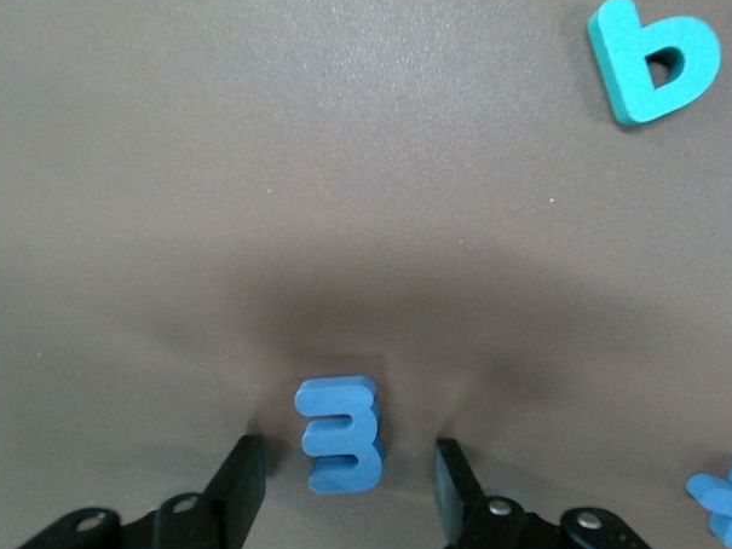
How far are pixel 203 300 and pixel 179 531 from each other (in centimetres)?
6.4

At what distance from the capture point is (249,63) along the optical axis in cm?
12.9

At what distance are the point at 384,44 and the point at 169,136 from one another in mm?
65

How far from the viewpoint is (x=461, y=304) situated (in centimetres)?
13.9

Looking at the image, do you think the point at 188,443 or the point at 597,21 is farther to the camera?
the point at 188,443

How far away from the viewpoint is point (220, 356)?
0.147 m

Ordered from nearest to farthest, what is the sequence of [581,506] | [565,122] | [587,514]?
1. [587,514]
2. [565,122]
3. [581,506]

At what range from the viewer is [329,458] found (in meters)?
0.151

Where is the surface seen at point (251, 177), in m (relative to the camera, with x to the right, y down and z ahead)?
(-0.033, -0.028, 0.135)

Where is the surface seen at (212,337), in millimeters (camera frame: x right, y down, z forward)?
(-47, 20, 146)

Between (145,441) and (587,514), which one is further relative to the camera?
(145,441)

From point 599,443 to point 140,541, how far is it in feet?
0.430

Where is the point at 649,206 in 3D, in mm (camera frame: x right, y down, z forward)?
(80, -19, 129)

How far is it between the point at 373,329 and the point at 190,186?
68 millimetres

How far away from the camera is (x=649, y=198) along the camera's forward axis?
12.9cm

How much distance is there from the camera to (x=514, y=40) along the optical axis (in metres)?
0.123

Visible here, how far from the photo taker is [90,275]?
0.144 meters

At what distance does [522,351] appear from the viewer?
140 millimetres

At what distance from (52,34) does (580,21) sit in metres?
0.142

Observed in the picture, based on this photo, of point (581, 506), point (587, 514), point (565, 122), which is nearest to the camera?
point (587, 514)

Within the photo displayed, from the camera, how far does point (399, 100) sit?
12.8cm

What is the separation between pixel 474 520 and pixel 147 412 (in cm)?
10.8
